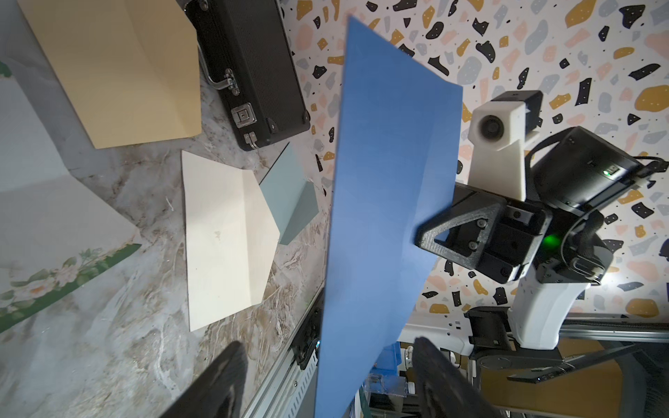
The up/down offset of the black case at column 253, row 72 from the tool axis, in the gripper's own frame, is 11.3 cm up.
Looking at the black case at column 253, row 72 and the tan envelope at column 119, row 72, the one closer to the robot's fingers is the tan envelope.
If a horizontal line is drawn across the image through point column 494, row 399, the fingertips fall above it.
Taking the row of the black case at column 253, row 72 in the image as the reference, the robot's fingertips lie below it.
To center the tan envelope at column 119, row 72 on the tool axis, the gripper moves 22.5 cm to the left and 10.5 cm up.
